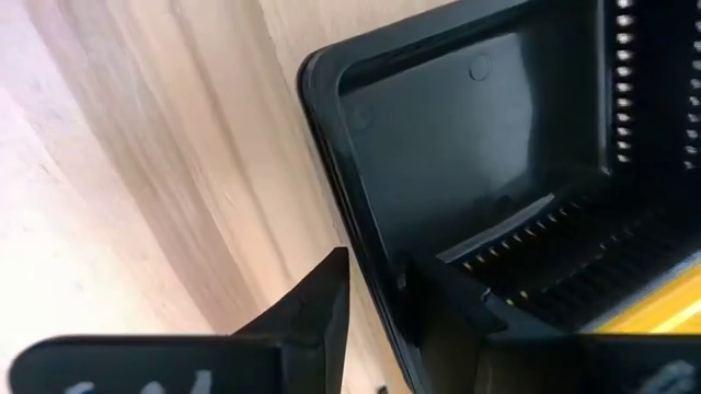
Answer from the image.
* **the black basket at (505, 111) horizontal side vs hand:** right
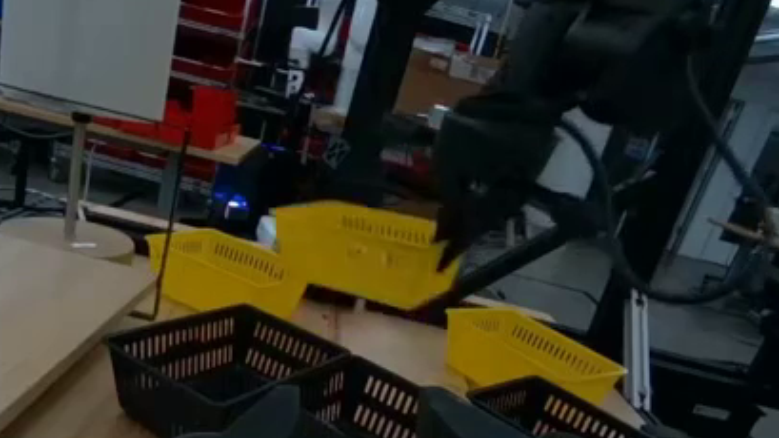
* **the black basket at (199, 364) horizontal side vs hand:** left
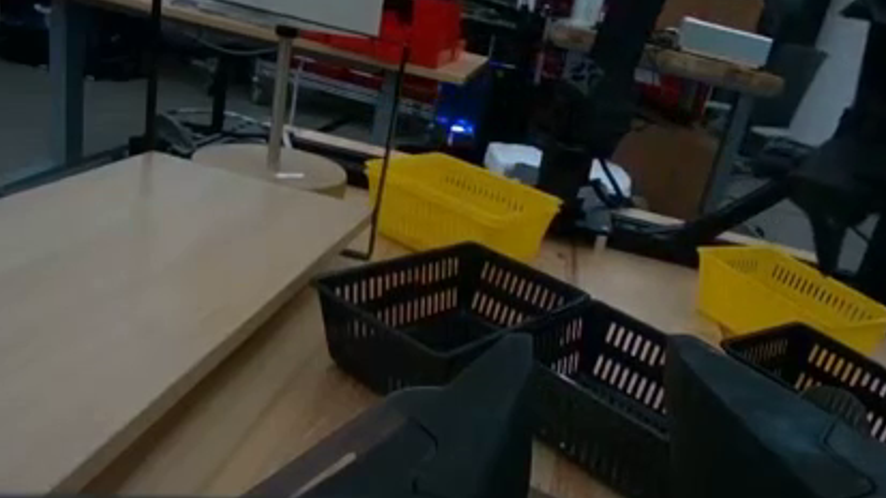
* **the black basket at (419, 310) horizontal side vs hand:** left
